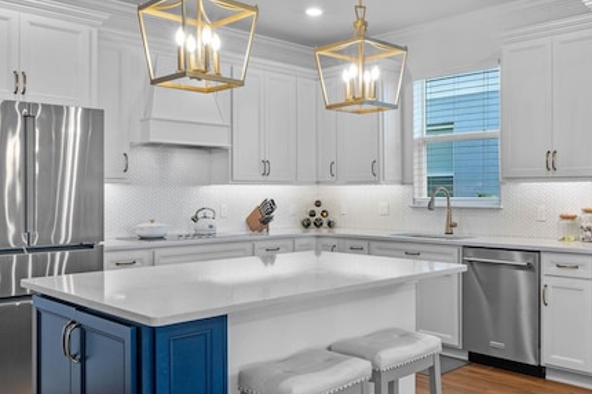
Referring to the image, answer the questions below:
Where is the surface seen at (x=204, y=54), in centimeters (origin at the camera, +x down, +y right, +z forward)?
(-51, -32, 223)

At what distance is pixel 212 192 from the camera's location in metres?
5.80

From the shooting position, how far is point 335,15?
532 centimetres

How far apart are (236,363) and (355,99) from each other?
1.20 m

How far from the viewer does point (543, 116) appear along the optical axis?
4437mm

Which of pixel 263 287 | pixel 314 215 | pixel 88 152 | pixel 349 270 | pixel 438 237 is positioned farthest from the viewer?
pixel 314 215

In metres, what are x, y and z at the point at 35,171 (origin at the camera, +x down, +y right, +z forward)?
(-0.16, -1.59, 3.92)

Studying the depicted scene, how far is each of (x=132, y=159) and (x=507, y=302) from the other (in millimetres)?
3173

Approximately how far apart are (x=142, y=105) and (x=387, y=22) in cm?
226

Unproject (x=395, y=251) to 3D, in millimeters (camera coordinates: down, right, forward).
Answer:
(457, 841, 5123)

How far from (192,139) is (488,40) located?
2.62 meters

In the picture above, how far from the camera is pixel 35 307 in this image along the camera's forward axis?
2.78 m

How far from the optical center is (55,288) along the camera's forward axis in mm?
2491

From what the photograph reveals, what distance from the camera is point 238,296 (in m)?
2.27

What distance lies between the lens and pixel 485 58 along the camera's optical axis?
5.09 metres

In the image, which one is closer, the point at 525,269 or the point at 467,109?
the point at 525,269

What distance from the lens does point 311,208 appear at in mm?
6576

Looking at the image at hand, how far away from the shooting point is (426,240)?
15.8 ft

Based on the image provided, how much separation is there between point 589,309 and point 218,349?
2.81 meters

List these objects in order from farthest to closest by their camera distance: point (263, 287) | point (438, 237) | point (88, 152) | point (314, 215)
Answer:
point (314, 215)
point (438, 237)
point (88, 152)
point (263, 287)

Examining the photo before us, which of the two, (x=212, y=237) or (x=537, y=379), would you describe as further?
(x=212, y=237)

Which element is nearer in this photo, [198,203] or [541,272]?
[541,272]

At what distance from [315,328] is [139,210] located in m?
2.96
